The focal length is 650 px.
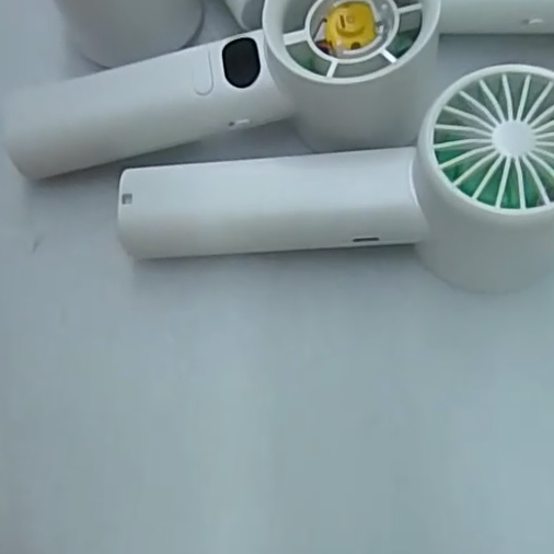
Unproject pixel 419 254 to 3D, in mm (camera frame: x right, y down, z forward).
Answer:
(50, -8, 228)

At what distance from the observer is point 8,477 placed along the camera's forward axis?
0.220 metres

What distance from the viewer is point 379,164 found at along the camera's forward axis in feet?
0.738

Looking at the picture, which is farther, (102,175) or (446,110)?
(102,175)

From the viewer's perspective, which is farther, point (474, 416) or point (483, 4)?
point (483, 4)

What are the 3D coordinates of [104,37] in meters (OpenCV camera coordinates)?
(-0.071, -0.098, 0.271)

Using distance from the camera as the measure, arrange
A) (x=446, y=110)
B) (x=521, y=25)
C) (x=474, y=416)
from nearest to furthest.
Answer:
1. (x=446, y=110)
2. (x=474, y=416)
3. (x=521, y=25)

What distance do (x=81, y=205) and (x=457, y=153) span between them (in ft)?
0.457

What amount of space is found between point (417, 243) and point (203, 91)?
0.092 m

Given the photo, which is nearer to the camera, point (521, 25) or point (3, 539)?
point (3, 539)

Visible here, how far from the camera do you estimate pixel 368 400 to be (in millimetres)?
229

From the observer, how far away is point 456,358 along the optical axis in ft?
0.751

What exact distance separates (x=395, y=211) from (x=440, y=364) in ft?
0.187

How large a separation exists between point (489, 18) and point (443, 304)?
114mm

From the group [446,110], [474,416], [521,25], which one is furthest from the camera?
[521,25]

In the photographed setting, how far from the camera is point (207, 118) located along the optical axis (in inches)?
9.24

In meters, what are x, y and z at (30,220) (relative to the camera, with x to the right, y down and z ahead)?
(-0.095, -0.022, 0.250)

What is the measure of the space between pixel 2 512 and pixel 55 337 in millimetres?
62

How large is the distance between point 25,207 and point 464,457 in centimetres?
18.8

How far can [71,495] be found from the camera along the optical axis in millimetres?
219

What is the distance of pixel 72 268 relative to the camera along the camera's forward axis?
24.1 cm

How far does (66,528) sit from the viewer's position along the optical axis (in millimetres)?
215

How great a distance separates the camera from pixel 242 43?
23.8 cm
